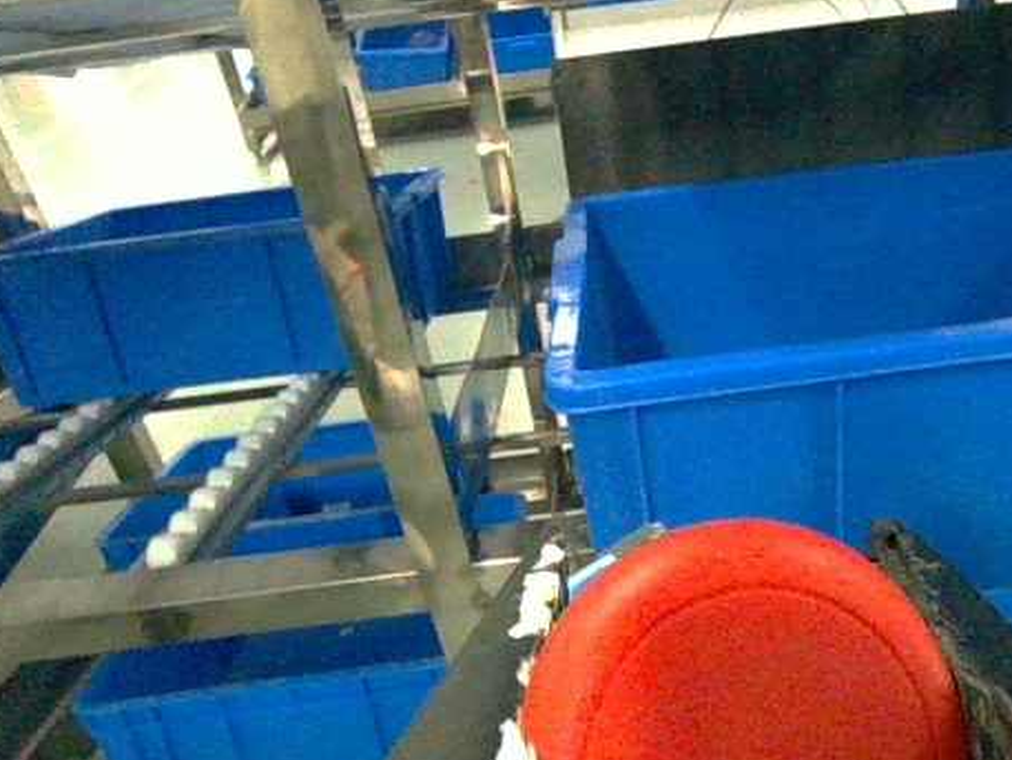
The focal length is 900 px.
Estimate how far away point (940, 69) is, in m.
0.681
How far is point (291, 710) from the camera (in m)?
0.792
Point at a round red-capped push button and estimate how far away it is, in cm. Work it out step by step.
Location: (742, 694)
Edge pixels: (528, 693), (955, 693)
Span in the image = 955 - 528 = 427 px
Real span ~ 3.4 cm
Distance from the camera = focal length * real span / span in the image = 900 * 3.4 / 427 = 7.2 cm
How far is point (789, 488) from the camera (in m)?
0.420
